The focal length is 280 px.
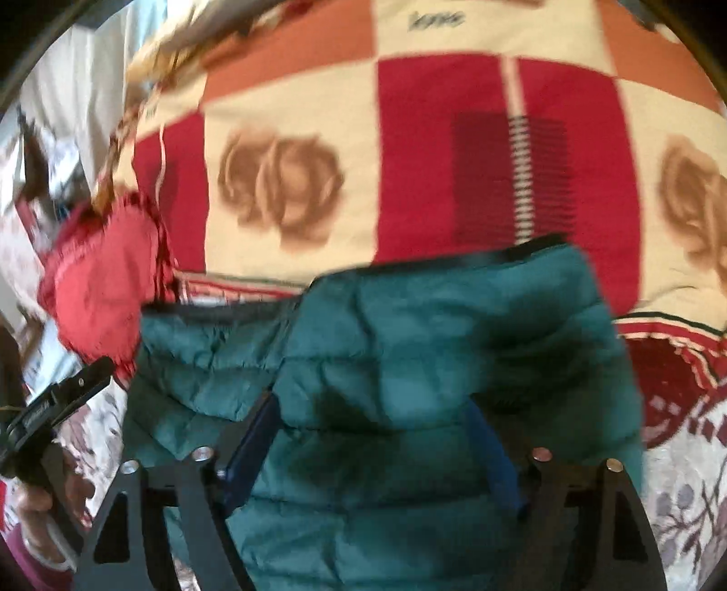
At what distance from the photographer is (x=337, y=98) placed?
22.6 cm

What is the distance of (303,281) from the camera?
0.308 metres

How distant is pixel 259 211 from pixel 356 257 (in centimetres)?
14.8

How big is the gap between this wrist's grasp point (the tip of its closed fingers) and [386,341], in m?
0.051

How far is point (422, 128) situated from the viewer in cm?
21.8

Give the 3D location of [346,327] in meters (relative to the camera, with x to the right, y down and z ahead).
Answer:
(-0.012, 0.003, 0.177)

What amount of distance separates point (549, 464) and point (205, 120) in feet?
1.612

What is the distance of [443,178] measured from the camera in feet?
0.748

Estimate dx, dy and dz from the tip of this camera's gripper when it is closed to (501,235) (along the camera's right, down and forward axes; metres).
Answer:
(0.120, -0.114, 0.092)

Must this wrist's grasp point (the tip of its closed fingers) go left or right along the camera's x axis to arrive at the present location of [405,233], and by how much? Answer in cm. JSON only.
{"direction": "right", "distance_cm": 3.6}

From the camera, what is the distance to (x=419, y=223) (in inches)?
9.72

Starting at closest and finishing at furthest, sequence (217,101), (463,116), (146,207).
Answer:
(463,116)
(217,101)
(146,207)

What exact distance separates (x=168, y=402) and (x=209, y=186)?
30.3 cm

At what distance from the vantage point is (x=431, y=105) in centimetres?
20.5

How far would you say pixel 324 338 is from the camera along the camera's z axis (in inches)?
7.06

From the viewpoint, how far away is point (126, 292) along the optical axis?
1.284ft

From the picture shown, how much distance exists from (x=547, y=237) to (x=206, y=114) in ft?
1.500

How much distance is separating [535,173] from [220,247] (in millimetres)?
394

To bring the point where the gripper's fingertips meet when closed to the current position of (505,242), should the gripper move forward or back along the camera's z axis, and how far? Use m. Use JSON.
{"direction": "forward", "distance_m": 0.092}

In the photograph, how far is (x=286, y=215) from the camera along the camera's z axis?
0.299 m

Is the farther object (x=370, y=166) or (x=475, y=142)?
(x=370, y=166)

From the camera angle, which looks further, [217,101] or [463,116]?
[217,101]

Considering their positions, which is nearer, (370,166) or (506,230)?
(506,230)

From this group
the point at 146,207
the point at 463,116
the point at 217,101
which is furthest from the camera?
the point at 146,207

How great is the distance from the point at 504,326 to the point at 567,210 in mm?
148

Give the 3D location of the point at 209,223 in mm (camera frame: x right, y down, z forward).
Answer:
(-230, -146, 349)

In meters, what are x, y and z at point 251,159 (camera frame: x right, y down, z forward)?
(-0.145, -0.207, 0.291)
